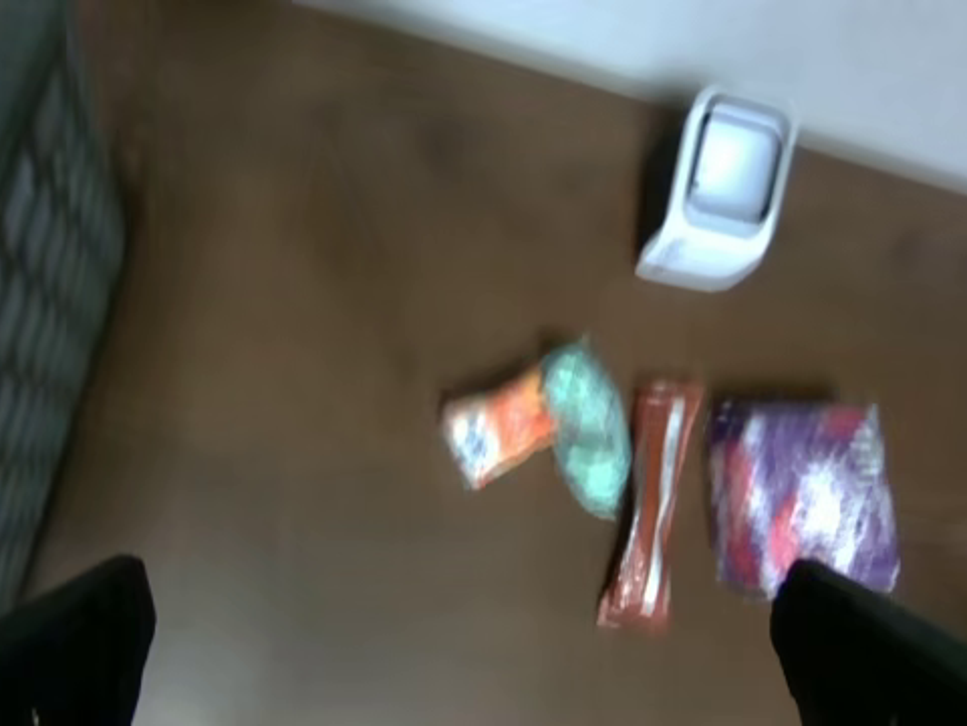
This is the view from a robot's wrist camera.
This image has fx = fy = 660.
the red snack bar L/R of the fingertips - Right.
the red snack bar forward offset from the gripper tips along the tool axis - 26.9cm.
